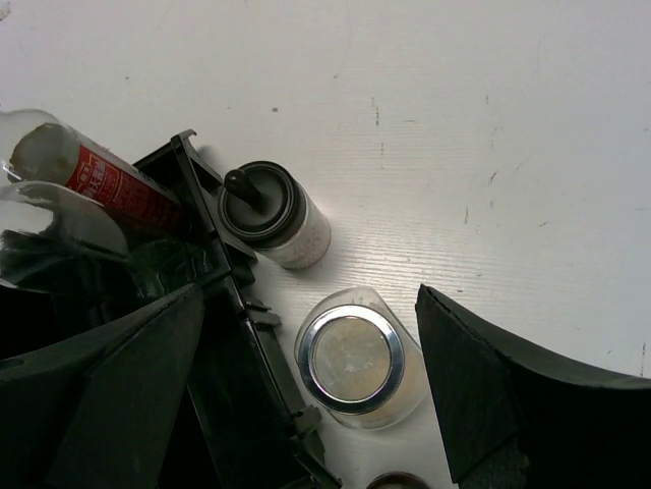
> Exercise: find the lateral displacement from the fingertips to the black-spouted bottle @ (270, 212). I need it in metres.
Maybe 0.034 m to the left.
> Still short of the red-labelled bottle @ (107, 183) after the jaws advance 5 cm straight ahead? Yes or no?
yes
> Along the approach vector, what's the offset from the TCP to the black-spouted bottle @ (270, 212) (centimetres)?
That'd be 11.8 cm.
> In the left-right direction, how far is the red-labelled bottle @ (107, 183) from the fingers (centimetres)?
14.2 cm to the left, roughly.
